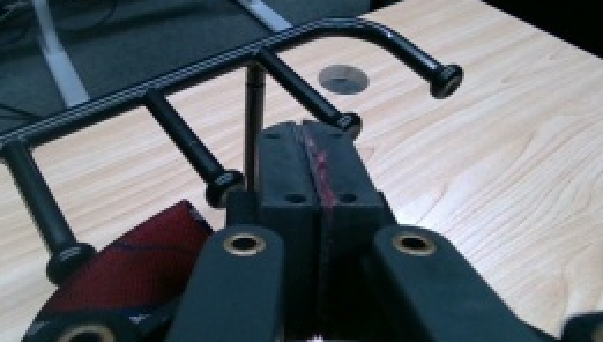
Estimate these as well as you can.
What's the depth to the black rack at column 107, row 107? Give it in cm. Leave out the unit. 15
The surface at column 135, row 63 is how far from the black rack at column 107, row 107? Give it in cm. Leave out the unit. 149
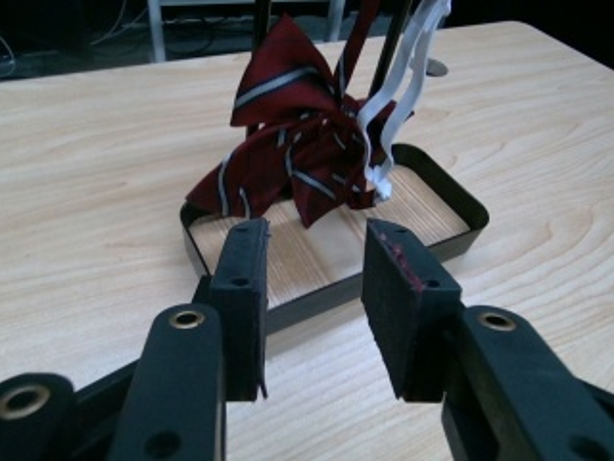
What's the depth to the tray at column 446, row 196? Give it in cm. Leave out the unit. 33
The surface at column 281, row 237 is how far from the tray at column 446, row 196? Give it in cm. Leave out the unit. 14
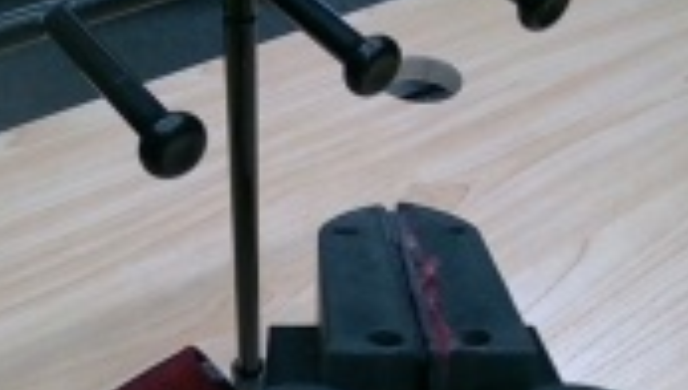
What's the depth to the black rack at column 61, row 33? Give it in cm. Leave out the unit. 17
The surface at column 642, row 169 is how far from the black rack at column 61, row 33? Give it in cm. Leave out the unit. 35
